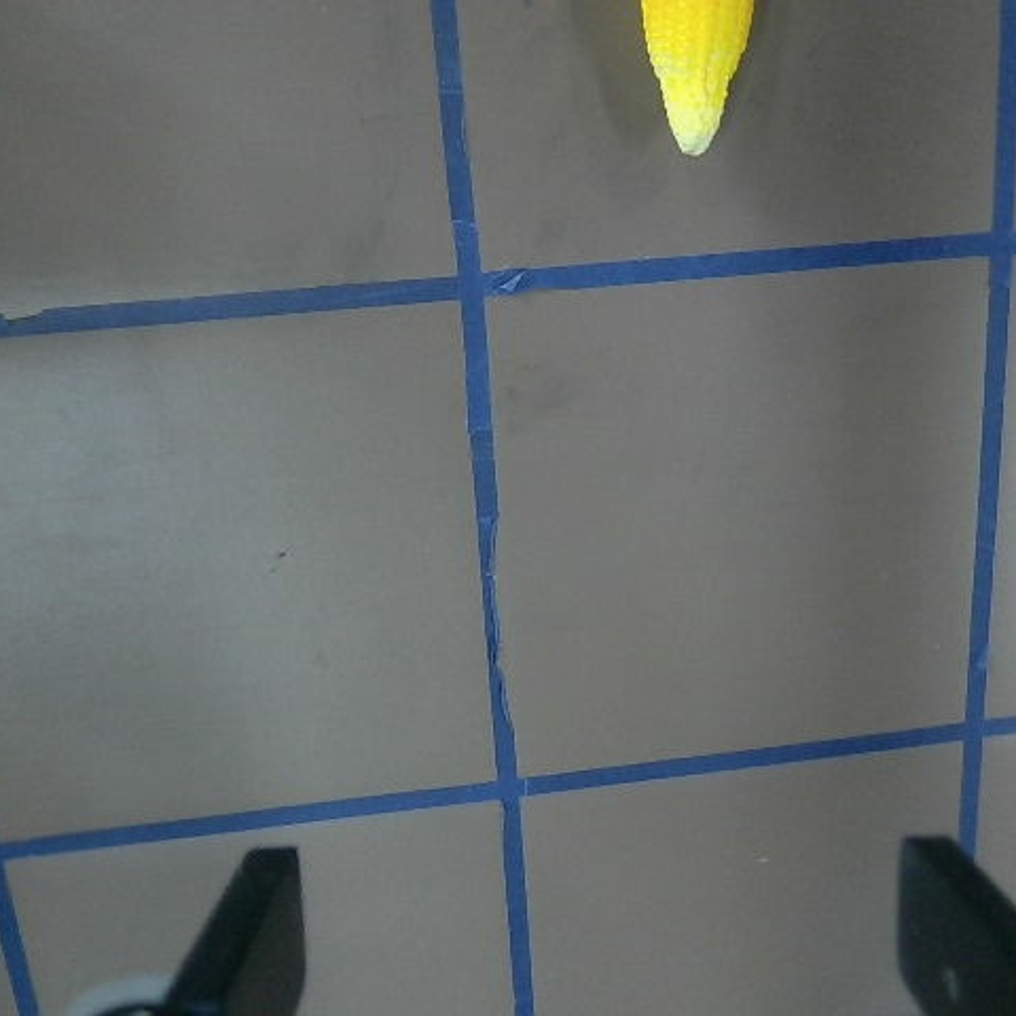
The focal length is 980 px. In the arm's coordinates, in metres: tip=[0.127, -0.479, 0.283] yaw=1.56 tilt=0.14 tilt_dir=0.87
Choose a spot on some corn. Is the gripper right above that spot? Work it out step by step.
Corn: at (697, 37)
Where the gripper would land: (480, 518)
Offset right in the picture ≈ 0.083 m
Offset up in the picture ≈ 0.188 m
Picture right, in the arm's axes = (cos(yaw), sin(yaw)) = (cos(1.56), sin(1.56)) = (0.011, 1.000)
Picture up, in the arm's axes = (-sin(yaw), cos(yaw)) = (-1.000, 0.011)
Move = offset right × picture right + offset up × picture up = 0.083 × (0.011, 1.000) + 0.188 × (-1.000, 0.011) = (-0.187, 0.085) m
New position = tip + move = (0.127, -0.479) + (-0.187, 0.085) = (-0.060, -0.394) m
Distance to move = √((-0.187)² + 0.085²) = 0.205 m
Lined up (within 0.02 m)? 0.205 ≥ 0.02, so no
